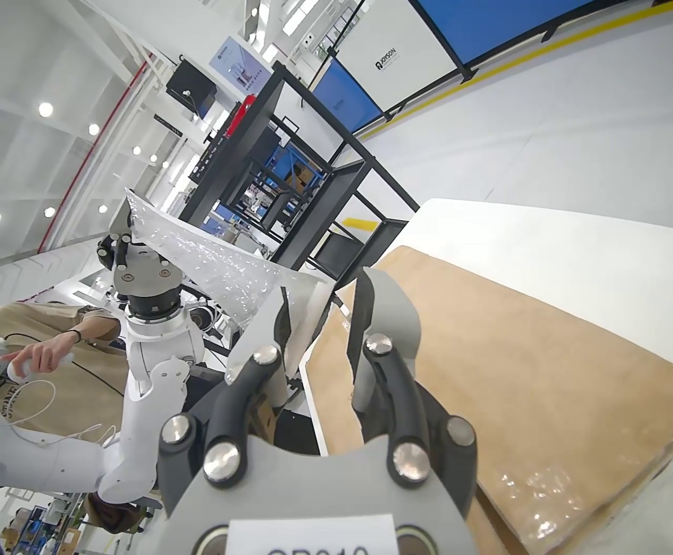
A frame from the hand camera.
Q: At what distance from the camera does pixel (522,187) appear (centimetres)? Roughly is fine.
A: approx. 113 cm
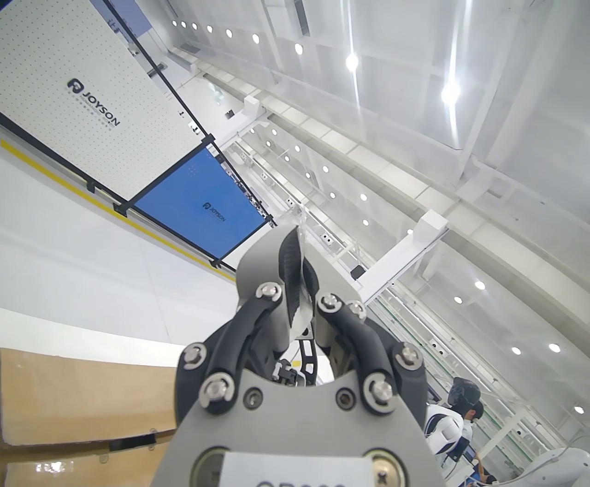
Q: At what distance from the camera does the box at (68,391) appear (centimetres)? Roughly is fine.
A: approx. 21 cm
